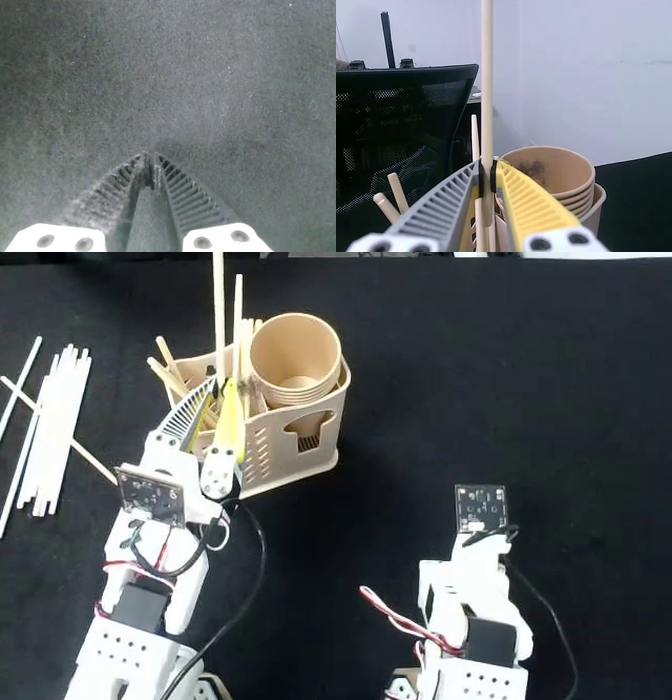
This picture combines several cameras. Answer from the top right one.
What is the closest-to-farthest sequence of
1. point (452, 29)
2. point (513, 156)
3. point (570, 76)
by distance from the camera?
point (513, 156) → point (570, 76) → point (452, 29)

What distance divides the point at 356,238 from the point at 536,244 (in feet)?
1.308

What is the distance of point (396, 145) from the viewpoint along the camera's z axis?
1.689 feet

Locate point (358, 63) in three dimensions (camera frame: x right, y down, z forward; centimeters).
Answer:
(-48.1, -20.3, 82.7)

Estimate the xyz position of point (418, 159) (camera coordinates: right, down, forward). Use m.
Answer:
(-0.184, 0.085, 0.550)

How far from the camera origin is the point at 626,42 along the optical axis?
0.769 m

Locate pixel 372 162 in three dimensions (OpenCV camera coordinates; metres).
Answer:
(-0.260, 0.082, 0.494)

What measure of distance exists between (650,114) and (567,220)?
2.530 ft

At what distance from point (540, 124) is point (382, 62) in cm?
98.3

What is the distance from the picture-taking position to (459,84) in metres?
0.532

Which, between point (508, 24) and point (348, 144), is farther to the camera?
point (508, 24)

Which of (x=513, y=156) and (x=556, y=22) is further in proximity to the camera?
(x=556, y=22)

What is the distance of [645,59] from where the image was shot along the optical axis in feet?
2.343

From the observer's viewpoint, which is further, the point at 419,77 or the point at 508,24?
the point at 508,24

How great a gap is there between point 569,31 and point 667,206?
0.800 meters

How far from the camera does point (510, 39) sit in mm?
1414

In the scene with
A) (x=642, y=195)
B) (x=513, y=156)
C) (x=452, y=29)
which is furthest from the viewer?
(x=452, y=29)

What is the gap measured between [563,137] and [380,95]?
2.836 ft

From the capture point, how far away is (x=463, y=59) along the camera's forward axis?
1.527 metres

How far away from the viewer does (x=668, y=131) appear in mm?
676

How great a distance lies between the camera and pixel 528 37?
130.6cm

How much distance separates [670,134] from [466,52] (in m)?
1.193

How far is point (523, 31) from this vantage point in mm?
1348
